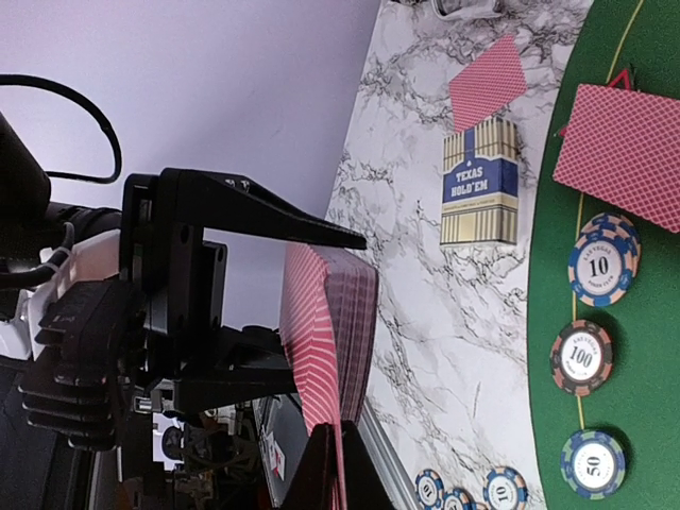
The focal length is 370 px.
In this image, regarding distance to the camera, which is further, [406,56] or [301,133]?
[301,133]

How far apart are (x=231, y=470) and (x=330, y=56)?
312.5 centimetres

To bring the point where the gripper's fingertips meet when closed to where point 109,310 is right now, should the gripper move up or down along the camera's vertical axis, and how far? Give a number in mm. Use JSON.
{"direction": "up", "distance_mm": 36}

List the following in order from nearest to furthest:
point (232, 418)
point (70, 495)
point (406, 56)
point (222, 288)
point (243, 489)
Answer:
1. point (222, 288)
2. point (406, 56)
3. point (232, 418)
4. point (243, 489)
5. point (70, 495)

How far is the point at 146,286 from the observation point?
0.137m

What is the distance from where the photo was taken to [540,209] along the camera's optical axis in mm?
209

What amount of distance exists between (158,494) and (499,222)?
363.6cm

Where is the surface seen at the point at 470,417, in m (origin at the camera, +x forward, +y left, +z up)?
(0.245, -0.105, -0.124)

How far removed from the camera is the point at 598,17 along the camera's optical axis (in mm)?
156

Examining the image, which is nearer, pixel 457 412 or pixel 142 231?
pixel 142 231

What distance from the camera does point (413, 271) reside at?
1.135 ft

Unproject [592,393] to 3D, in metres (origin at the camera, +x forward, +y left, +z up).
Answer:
(0.155, -0.143, -0.077)

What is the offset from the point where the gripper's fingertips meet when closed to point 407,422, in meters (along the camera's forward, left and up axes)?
(0.224, -0.071, -0.109)

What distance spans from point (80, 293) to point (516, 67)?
0.987ft

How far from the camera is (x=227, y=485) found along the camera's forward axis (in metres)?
2.653

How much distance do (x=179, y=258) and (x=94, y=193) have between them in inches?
20.33

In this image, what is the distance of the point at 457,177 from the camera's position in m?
0.266

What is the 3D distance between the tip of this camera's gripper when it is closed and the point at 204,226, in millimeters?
90

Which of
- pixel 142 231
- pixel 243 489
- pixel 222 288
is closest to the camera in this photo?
pixel 142 231

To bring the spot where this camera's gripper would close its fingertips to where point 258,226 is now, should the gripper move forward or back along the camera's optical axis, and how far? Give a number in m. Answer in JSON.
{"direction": "forward", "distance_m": 0.046}

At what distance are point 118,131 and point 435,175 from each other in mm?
478

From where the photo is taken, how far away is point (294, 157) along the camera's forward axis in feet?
1.925

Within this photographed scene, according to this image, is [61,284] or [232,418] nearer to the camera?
[61,284]

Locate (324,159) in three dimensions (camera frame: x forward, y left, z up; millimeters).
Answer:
(600, 12, 154)

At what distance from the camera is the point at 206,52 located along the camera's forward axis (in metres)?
0.473

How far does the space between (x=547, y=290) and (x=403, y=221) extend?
19.4cm

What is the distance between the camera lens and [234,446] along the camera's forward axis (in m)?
2.537
